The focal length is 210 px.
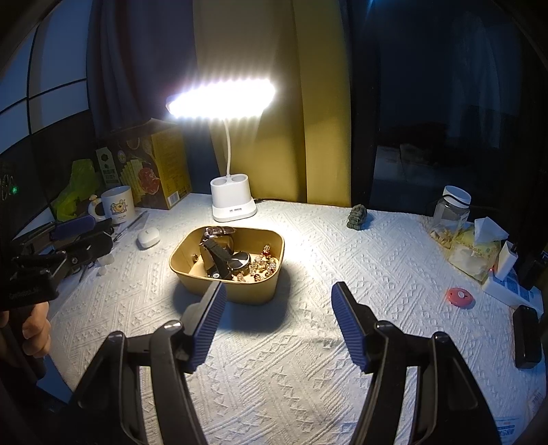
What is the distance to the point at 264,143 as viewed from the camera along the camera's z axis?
0.455 metres

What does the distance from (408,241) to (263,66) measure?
18.22 inches

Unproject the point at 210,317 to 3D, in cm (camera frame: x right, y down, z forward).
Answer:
(-3.1, 4.1, 8.8)

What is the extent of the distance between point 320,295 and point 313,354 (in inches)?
3.65

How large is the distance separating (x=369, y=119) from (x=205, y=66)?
1.310 ft

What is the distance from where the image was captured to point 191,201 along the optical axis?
557mm

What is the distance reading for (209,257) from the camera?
30.8 centimetres

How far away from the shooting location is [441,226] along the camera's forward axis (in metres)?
0.338

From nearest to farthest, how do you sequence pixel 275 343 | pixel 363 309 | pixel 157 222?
pixel 363 309
pixel 275 343
pixel 157 222

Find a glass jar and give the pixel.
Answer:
[450,209]

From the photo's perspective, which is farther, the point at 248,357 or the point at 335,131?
the point at 335,131

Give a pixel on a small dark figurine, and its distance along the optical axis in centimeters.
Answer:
(357, 216), 39.3 centimeters

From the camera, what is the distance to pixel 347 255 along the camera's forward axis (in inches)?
13.74

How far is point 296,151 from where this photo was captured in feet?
1.532

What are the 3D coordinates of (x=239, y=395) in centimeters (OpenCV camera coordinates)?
(-4.1, 18.2, 17.3)

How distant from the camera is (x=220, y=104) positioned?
0.269 metres

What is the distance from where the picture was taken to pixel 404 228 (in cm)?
39.7

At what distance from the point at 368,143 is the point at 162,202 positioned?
21.94 inches

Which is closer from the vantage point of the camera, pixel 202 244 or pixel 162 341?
pixel 162 341
